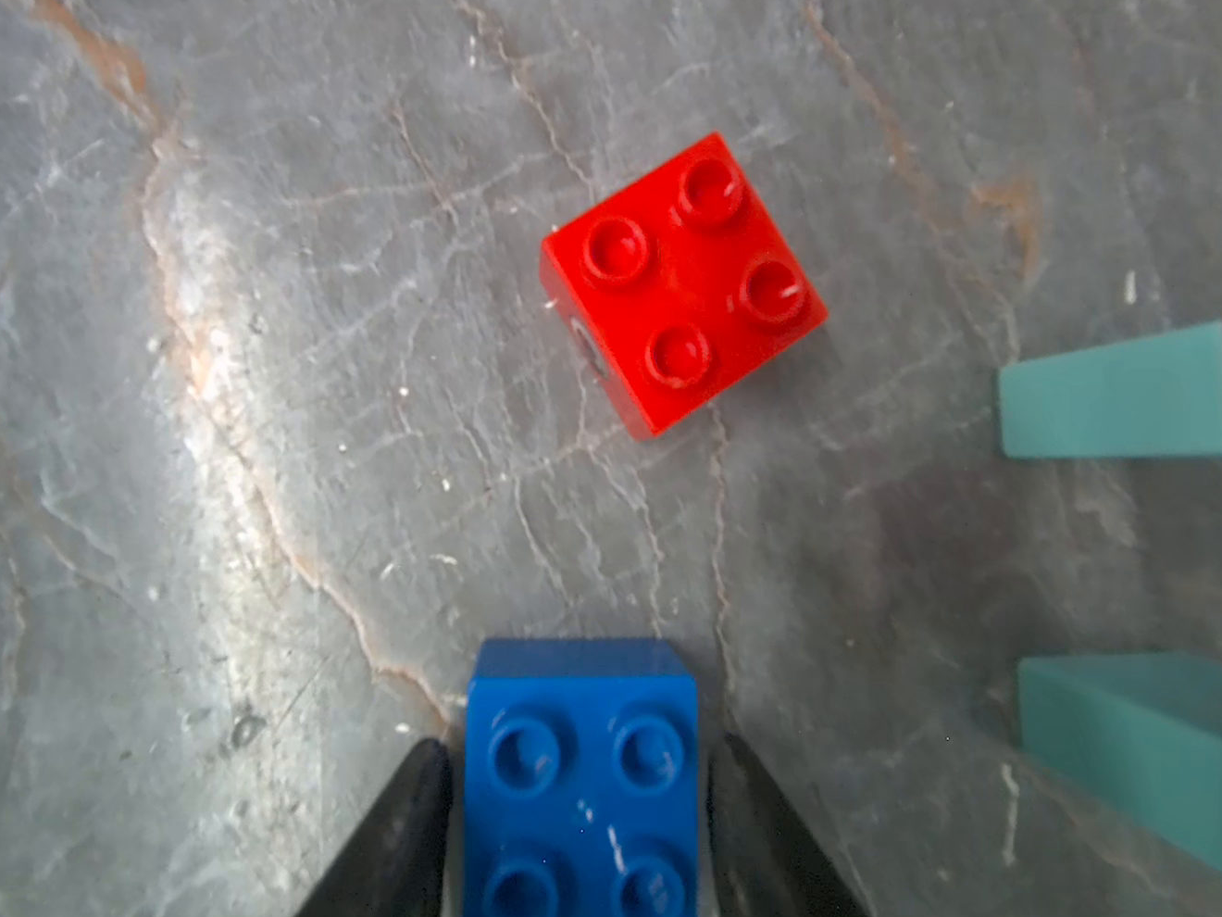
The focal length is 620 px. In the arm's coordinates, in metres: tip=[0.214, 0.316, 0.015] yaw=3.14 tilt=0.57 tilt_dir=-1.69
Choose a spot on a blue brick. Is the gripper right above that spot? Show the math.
Blue brick: pixel (582, 710)
Spot straight below the gripper: (584, 756)
Gap right in the image ≈ -0.002 m
Gap up in the image ≈ 0.011 m
Image right, in the arm's axes = (cos(yaw), sin(yaw)) = (cos(3.14), sin(3.14)) = (-1.000, 0.002)
Image up, in the arm's axes = (-sin(yaw), cos(yaw)) = (-0.002, -1.000)
Move = gap right × image right + gap up × image up = -0.002 × (-1.000, 0.002) + 0.011 × (-0.002, -1.000) = (0.002, -0.011) m
New position = tip + move = (0.214, 0.316) + (0.002, -0.011) = (0.216, 0.305) m
Distance to move = √(0.002² + (-0.011)²) = 0.011 m
Lined up (within 0.02 m)? 0.011 < 0.02, so yes
